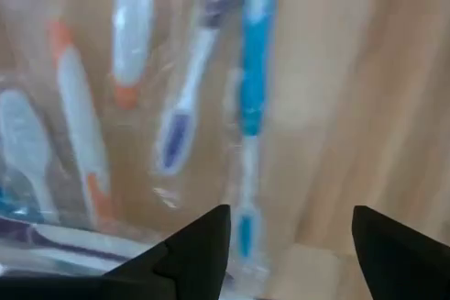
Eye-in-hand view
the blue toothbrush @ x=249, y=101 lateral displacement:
left 0.7 inches
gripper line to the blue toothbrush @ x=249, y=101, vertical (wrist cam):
up 1.4 inches
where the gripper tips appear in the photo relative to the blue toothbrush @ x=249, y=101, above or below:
below
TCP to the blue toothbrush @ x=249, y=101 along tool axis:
1.7 inches
